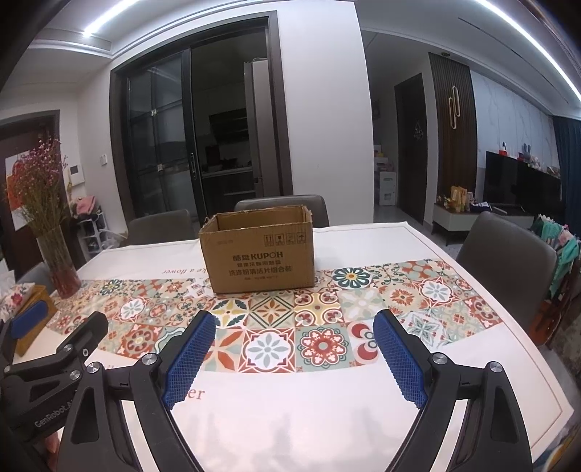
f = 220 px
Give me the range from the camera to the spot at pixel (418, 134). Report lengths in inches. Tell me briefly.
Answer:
97.3 inches, roughly.
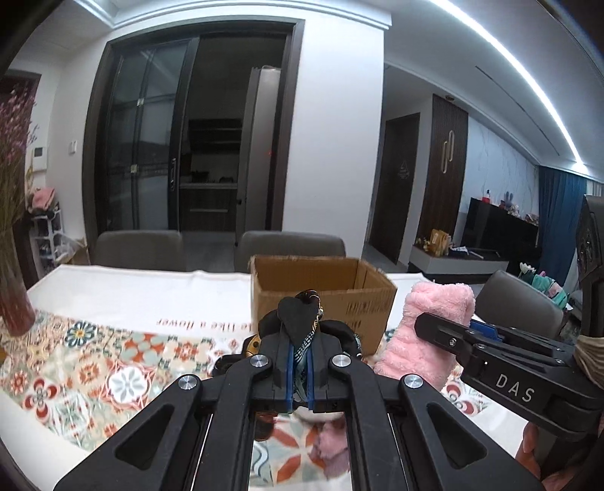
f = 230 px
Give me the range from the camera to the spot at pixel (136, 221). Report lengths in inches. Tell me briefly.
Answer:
55.4 inches, roughly.
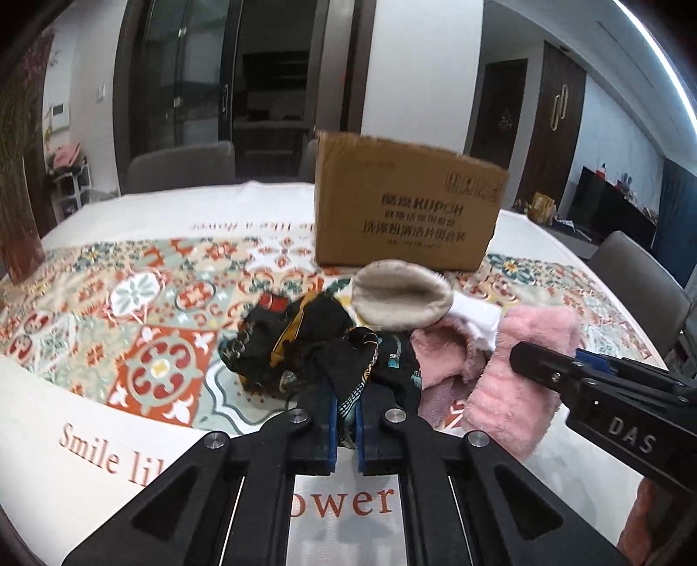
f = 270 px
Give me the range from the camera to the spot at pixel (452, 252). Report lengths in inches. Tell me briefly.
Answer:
12.9 inches, roughly.
